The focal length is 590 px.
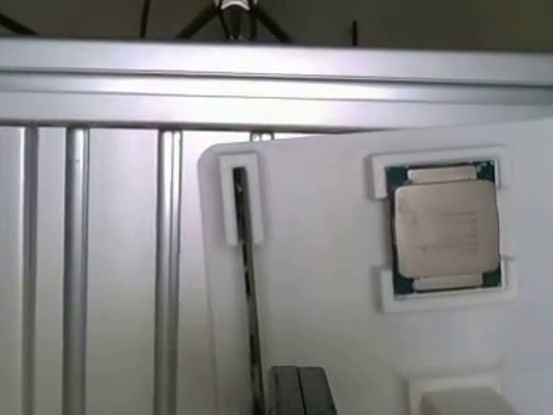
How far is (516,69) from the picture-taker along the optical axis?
26.0 centimetres

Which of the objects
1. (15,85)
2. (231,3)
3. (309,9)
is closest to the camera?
(15,85)

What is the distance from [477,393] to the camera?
0.25 metres

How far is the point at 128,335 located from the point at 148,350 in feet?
0.04

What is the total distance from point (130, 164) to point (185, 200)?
2.9 centimetres

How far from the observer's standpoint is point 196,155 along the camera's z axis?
0.829 ft

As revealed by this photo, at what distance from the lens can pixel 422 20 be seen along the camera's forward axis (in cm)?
111.6

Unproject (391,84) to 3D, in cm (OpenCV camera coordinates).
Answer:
(5.1, -5.4, 25.8)

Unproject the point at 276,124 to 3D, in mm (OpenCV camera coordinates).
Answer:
(0, -36, 253)

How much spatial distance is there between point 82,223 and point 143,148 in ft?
0.14

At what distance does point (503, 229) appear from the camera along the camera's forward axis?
0.25 meters

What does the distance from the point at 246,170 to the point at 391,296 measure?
0.08 m

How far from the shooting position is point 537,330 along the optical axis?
259 mm

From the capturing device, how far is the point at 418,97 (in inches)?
10.19

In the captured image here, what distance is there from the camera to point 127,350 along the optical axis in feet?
0.84

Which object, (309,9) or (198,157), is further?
(309,9)

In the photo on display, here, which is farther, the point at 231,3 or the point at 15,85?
the point at 231,3

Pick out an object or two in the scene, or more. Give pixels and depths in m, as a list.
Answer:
- white holder (316,248): 0.250 m
- square processor chip (447,233): 0.240 m
